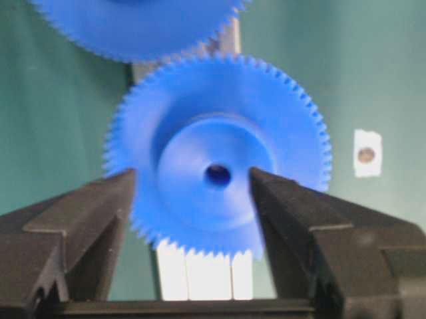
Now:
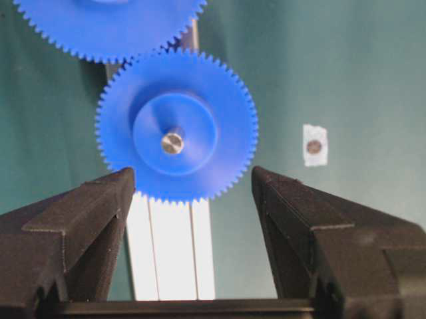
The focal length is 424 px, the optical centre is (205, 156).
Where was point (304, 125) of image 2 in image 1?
[356, 132]
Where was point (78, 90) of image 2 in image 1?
[99, 92]
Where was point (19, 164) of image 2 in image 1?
[33, 175]
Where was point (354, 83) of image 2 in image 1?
[415, 83]
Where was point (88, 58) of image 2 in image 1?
[114, 58]
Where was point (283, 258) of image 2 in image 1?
on the gripper
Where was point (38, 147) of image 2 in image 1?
[54, 157]
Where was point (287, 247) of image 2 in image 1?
on the gripper
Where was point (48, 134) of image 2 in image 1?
[65, 142]
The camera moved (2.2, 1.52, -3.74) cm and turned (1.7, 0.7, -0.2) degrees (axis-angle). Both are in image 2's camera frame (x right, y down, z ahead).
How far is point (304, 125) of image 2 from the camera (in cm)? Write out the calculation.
Same point in image 1: (356, 132)
Lens distortion: small
Without the rotation = (356, 132) rotated by (-1.7, -0.7, 0.2) degrees = (350, 145)
Shift in x = 350 - 304 = 46 px
Pixels from centre = 350 - 205 = 145 px
Depth = (focal length * move right - pixels from centre * move ahead) / shift = (424 * 2.2 - 145 * (-3.74)) / 46 = (932.8 - (-542.3)) / 46 = 1475.1 / 46 = 32.1 cm
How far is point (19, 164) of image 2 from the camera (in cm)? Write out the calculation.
Same point in image 1: (33, 175)
Lens distortion: small
Without the rotation = (33, 175) rotated by (-1.7, -0.7, 0.2) degrees = (27, 187)
Shift in y = 187 - 164 = 23 px
Pixels from centre = 187 - 156 = 31 px
Depth = (focal length * move down - pixels from centre * move ahead) / shift = (424 * 1.52 - 31 * (-3.74)) / 23 = (644.48 - (-115.94)) / 23 = 760.42 / 23 = 33.1 cm
